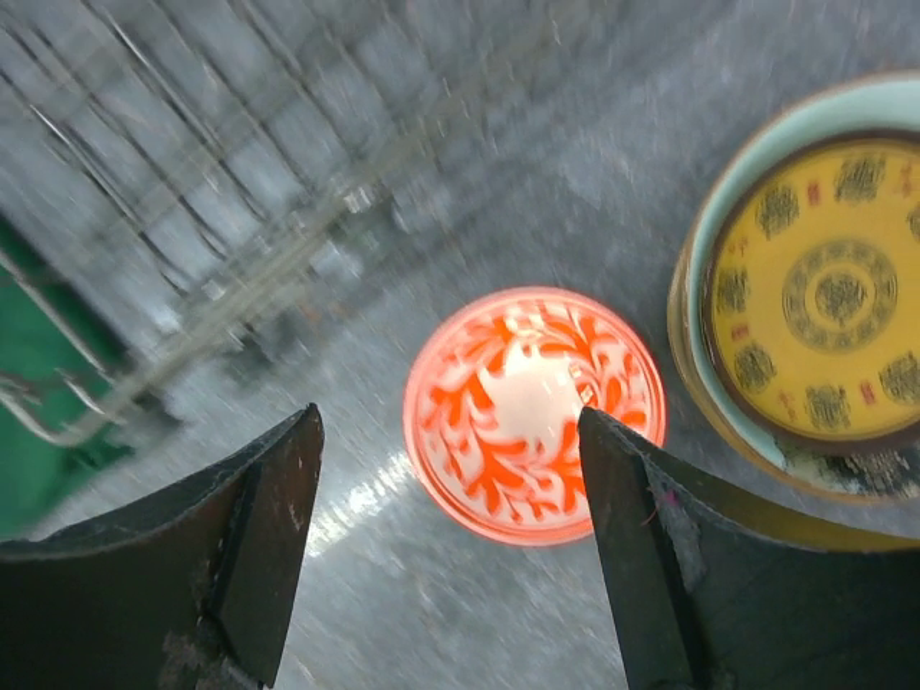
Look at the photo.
Prompt: The bowl at (536, 408) and the pale teal plate at (719, 245): which one is farther from the gripper's fingertips?
A. the bowl
B. the pale teal plate
Response: B.

Prompt: Would a 10 in advance along the gripper axis leave the fingertips short of the level of the yellow-and-dark patterned plate at (841, 288)?
A. No
B. Yes
Response: A.

Prompt: With respect to the yellow-and-dark patterned plate at (841, 288), is the bowl at (536, 408) on the right or the left as seen in the photo?
A. right
B. left
Response: B.

Prompt: Which horizontal direction does the pale teal plate at (719, 245) take toward the rack at (217, 217) in this image, right or left?
A. left
B. right
Response: A.

